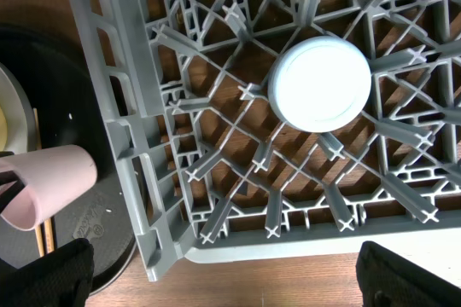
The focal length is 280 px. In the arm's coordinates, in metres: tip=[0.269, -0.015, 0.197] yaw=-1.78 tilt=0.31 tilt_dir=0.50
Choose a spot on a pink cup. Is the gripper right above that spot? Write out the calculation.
Pink cup: at (56, 170)
Where the gripper would land: (257, 167)
Error right in the picture ~ -0.199 m
Error up in the picture ~ -0.019 m
Picture right, in the arm's axes = (cos(yaw), sin(yaw)) = (cos(-1.78), sin(-1.78)) = (-0.208, -0.978)
Picture up, in the arm's axes = (-sin(yaw), cos(yaw)) = (0.978, -0.208)
Move = error right * picture right + error up * picture up = -0.199 * (-0.208, -0.978) + (-0.019) * (0.978, -0.208) = (0.023, 0.199) m
Target = tip + move = (0.269, -0.015) + (0.023, 0.199) = (0.292, 0.184) m
Length of the move = sqrt(0.023**2 + 0.199**2) = 0.200 m
Lined up (within 0.02 m)? 0.200 >= 0.02, so no
